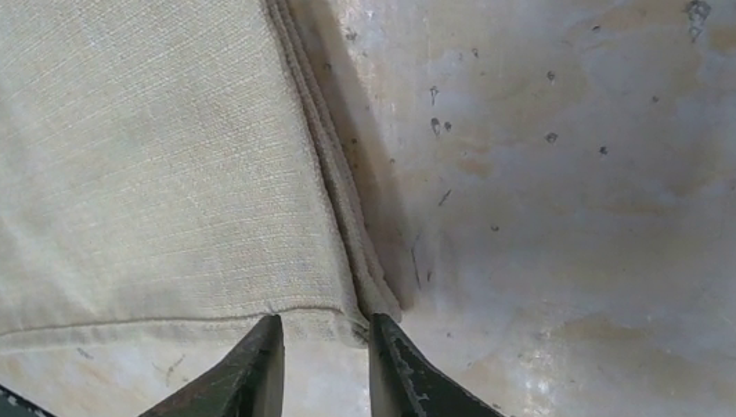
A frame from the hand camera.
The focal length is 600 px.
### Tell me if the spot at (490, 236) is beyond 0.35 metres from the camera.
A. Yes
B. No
B

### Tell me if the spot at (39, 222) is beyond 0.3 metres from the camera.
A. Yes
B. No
B

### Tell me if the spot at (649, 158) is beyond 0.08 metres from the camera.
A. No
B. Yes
B

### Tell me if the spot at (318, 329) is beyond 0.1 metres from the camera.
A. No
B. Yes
B

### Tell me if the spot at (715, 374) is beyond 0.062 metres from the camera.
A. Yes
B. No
A

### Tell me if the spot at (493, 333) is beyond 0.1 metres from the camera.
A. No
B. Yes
B

